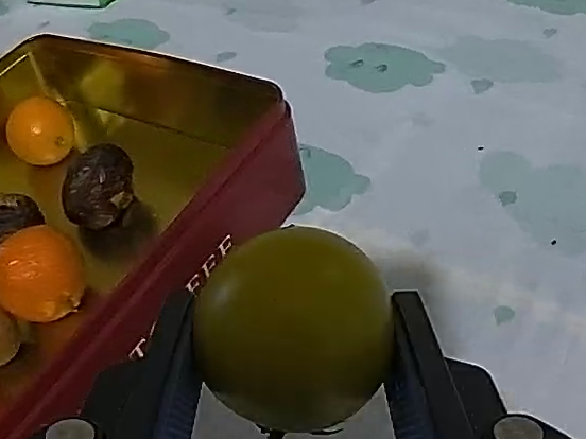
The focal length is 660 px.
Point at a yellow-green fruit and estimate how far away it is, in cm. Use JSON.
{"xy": [292, 315], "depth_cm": 9.8}
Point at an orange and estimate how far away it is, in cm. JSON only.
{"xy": [38, 263], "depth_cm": 23.3}
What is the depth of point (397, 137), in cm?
30.7
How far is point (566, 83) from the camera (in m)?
0.318
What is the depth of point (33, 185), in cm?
32.0
